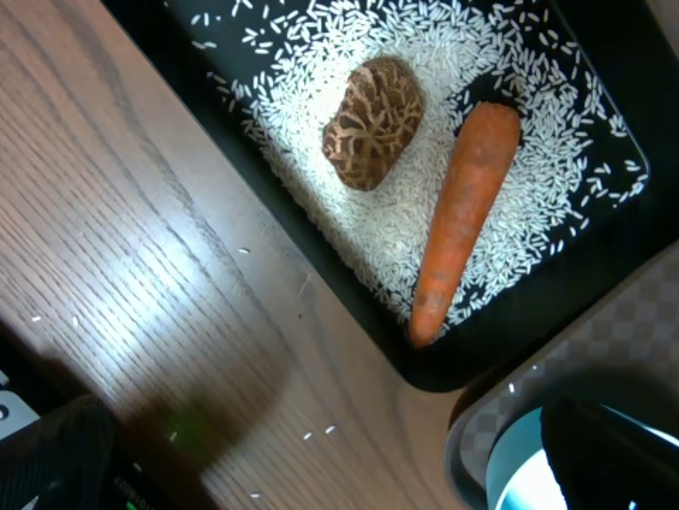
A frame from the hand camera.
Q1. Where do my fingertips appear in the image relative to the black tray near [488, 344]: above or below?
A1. Below.

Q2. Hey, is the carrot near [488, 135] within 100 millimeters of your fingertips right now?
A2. Nope.

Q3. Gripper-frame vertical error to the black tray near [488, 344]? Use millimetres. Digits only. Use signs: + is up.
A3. -88

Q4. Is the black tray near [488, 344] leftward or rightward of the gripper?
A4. right

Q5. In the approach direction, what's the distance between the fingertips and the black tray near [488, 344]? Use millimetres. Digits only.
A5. 142

